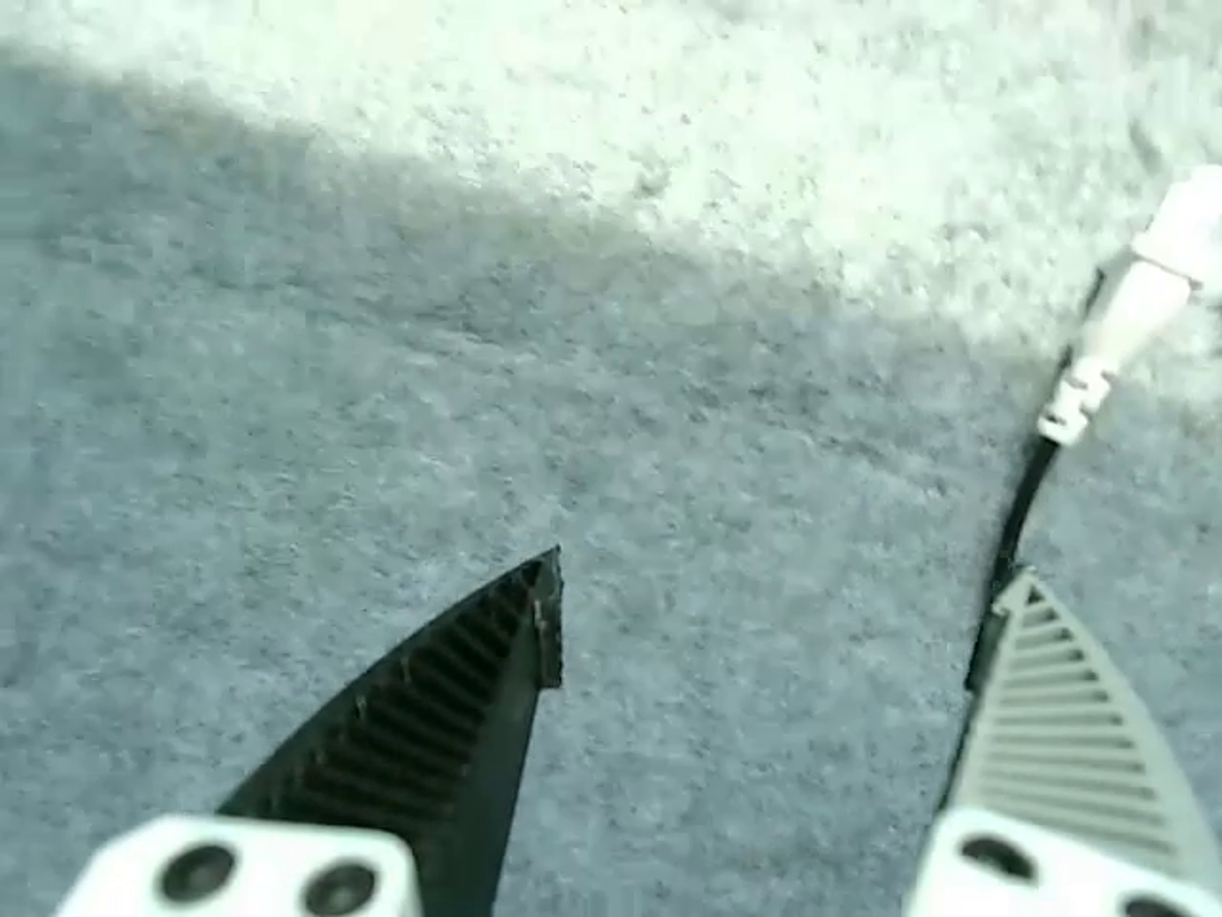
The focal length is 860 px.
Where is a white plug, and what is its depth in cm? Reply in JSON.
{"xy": [1169, 262], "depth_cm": 17.2}
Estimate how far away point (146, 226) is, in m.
0.18
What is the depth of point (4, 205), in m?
0.18
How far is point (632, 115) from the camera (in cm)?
17.4
